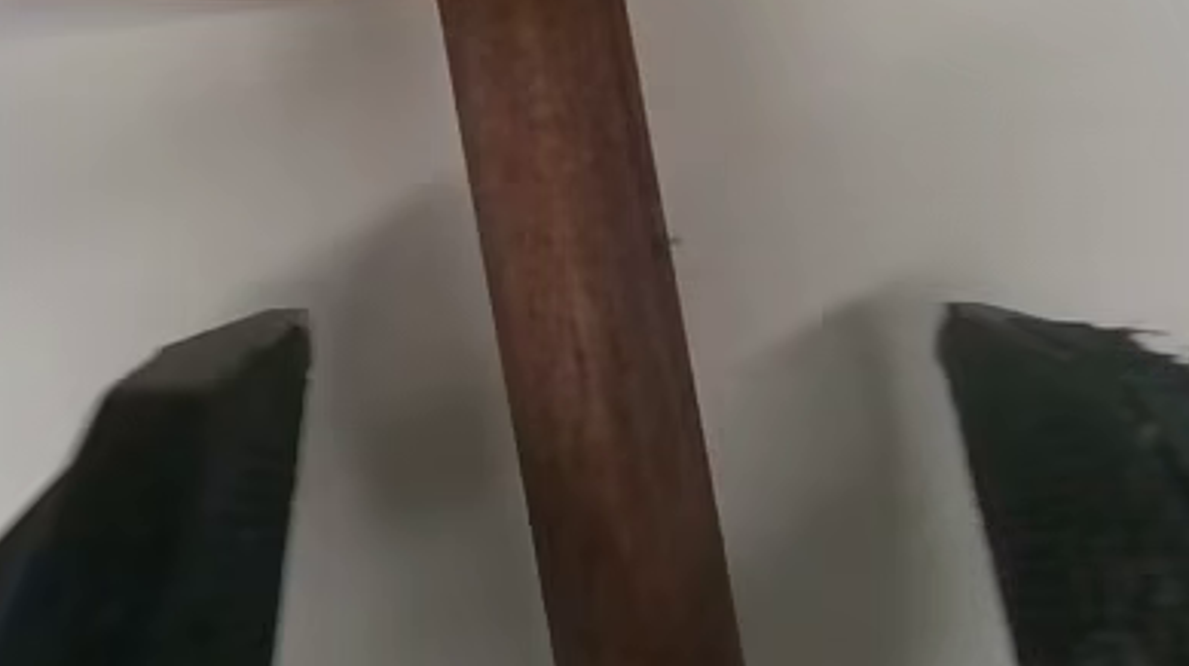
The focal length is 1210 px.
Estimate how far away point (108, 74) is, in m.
0.116
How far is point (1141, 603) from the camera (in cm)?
7.0
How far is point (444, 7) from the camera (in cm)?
8.8
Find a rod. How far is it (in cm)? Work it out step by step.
Pixel: (579, 420)
Edge pixels: (507, 388), (688, 356)
Span in pixels = sqrt((688 - 507)^2 + (388 - 356)^2) = 184 px
True span ≈ 1.2 cm
Distance = focal length * true span / span in pixels = 1210 * 1.2 / 184 = 7.9 cm
